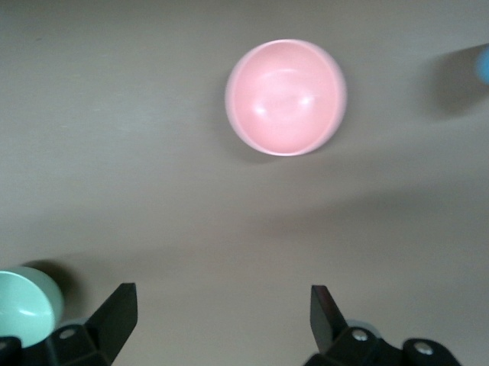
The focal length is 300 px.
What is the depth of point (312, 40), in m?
0.389
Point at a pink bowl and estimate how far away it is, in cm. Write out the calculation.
Position in the image: (285, 97)
Edge pixels: (285, 39), (285, 155)
Size in the image = 155 − 39 = 116 px
Physical size ≈ 13.8 cm
Depth = focal length × physical size / size in the image = 300 × 13.8 / 116 = 35.7 cm
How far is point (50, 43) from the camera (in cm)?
41.3
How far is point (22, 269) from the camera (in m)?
0.451
